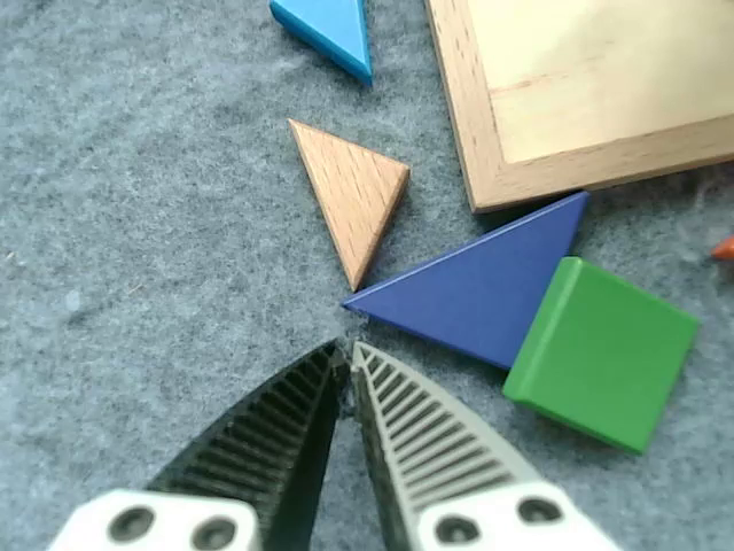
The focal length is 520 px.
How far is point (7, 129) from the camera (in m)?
0.15
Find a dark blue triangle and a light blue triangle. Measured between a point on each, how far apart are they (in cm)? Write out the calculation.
Dark blue triangle: at (482, 288), depth ≈ 12.6 cm
Light blue triangle: at (327, 28), depth ≈ 13.6 cm
Gap in the image plane ≈ 7.8 cm
Depth gap = 13.6 - 12.6 = 1.0 cm
Straight-line distance = √(gap in the image plane² + depth gap²) = √(7.8² + 1.0²) = 7.9 cm
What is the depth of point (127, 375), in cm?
14.1
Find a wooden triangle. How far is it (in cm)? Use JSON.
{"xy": [353, 195], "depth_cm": 13.2}
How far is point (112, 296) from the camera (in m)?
0.14
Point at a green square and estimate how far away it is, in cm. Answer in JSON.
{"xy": [602, 350], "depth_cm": 11.8}
